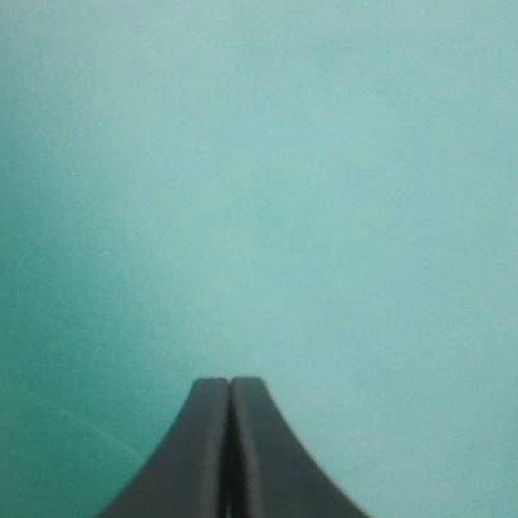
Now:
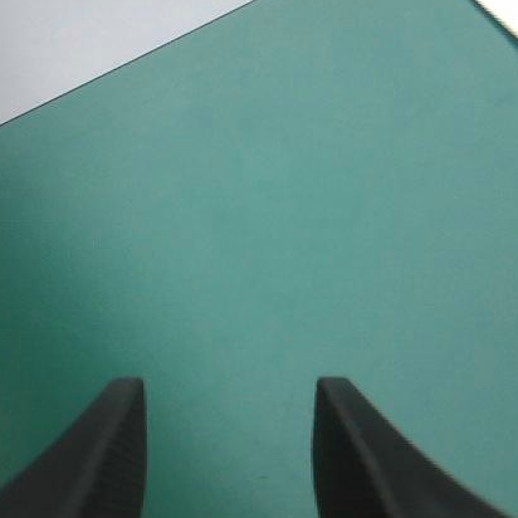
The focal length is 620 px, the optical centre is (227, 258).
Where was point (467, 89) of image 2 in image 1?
out of view
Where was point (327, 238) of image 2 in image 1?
[447, 271]
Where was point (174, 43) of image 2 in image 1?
out of view
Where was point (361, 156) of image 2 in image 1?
[503, 133]
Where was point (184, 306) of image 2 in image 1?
[212, 372]
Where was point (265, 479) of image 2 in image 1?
out of view
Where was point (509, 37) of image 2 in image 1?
out of view
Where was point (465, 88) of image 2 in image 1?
out of view
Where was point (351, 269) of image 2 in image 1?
[486, 329]
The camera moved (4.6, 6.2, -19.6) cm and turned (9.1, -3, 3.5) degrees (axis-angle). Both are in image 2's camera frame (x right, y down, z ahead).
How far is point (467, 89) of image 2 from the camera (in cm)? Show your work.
Same point in image 1: out of view, so can't triangulate
Depth: about 53.9 cm
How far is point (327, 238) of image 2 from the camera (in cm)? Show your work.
Same point in image 1: (447, 271)
Lens distortion: small
With the camera's turn undone = (447, 271) rotated by (-9.1, 3, -3.5) degrees = (491, 357)
Parallax in x = 491 - 327 = 164 px
Pixels from centre = 491 - 227 = 264 px
Depth = (focal length * move right - pixels from centre * move ahead) / parallax = (620 * 4.6 - 264 * (-19.6)) / 164 = (2852 - (-5174.4)) / 164 = 8026.4 / 164 = 48.9 cm
